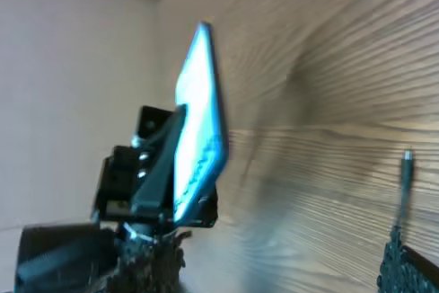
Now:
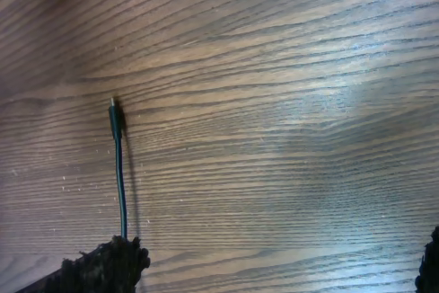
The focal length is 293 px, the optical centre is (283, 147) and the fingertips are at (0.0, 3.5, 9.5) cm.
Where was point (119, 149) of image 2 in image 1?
[405, 200]
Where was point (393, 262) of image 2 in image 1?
out of view
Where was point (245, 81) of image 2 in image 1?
out of view
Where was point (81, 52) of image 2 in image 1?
[385, 101]
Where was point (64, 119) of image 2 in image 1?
[351, 155]
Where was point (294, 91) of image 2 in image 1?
out of view
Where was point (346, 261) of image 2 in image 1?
out of view
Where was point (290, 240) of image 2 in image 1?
out of view
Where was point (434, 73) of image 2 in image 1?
out of view
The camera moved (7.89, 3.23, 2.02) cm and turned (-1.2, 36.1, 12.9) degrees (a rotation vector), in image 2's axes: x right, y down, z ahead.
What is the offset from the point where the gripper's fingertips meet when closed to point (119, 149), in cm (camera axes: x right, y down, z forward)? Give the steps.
Match in image 1: (405, 200)
Lens distortion: small
Corrected for the turn = (405, 200) rotated by (1.2, -36.1, -12.9) degrees = (222, 184)
Parallax in x = 222 − 119 = 103 px
Pixels from centre = 222 − 283 = -61 px
Depth = (focal length × move right − pixels from centre × move ahead) / parallax = (293 × 7.89 − (-61) × 2.02) / 103 = (2311.77 − (-123.22)) / 103 = 2434.99 / 103 = 23.6 cm
Right of the camera = (x − centre x) × depth / focal length = (119 − 283) × 23.6 / 293 = -13.2 cm
Down from the camera = (y − centre y) × depth / focal length = (149 − 147) × 23.6 / 293 = 0.2 cm
Offset = (right, down, depth) − fingertips = (-13.2, 0.2, 23.6) − (0.0, 3.5, 9.5) = (-13.2, -3.3, 14.1) cm
Between the fingers? no
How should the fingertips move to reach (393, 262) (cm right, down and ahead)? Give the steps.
Match in image 1: out of view, so can't triangulate
Estimated depth ≈ 20.1 cm
Right of the camera = (x − centre x) × depth / focal length = (393 − 283) × 20.1 / 293 = 7.5 cm
Down from the camera = (y − centre y) × depth / focal length = (262 − 147) × 20.1 / 293 = 7.9 cm
Offset = (right, down, depth) − fingertips = (7.5, 7.9, 20.1) − (0.0, 3.5, 9.5) = (7.5, 4.4, 10.6) cm
Between the fingers? no
